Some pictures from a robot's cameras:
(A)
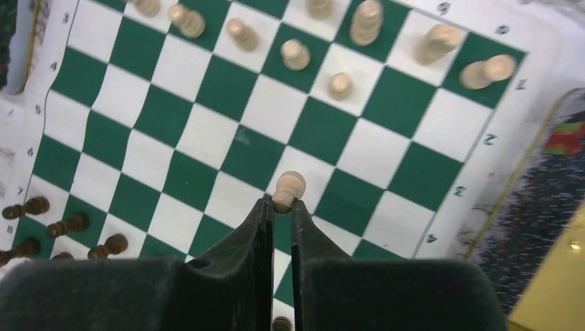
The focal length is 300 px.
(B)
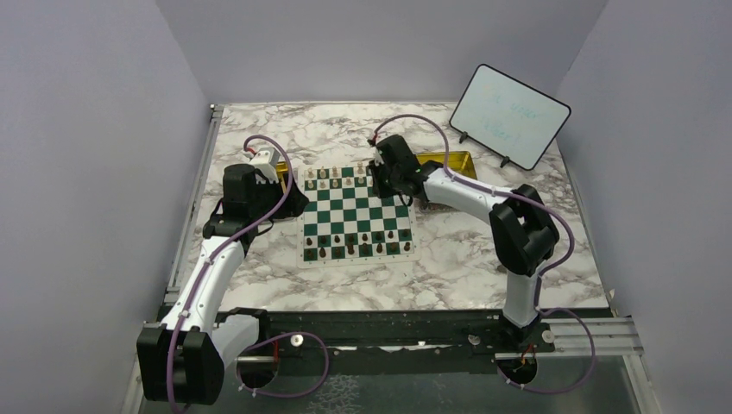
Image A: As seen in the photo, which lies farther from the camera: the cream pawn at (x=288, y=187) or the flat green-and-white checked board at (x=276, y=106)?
flat green-and-white checked board
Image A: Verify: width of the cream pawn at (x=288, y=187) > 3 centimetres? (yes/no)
No.
